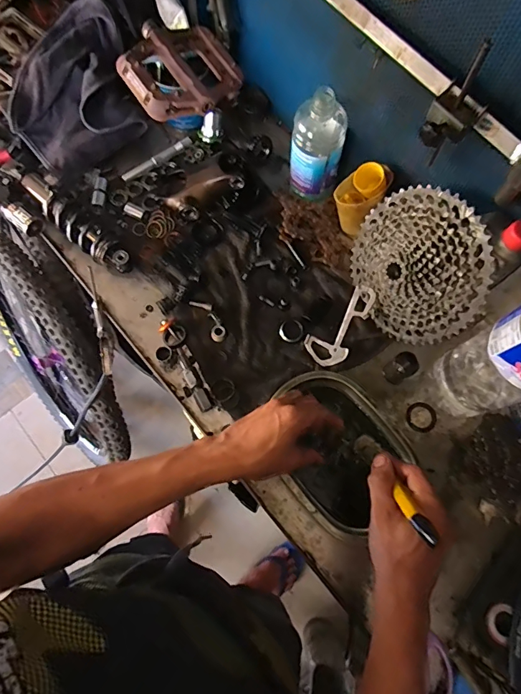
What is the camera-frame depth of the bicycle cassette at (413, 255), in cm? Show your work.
Edges: (421, 185), (421, 344)
True span across the view ≈ 20.3 cm
Span in pixels = 344 - 185 = 159 px
Focal length ≈ 430 px
Depth = focal length * true span / span in pixels = 430 * 20.3 / 159 = 54.9 cm
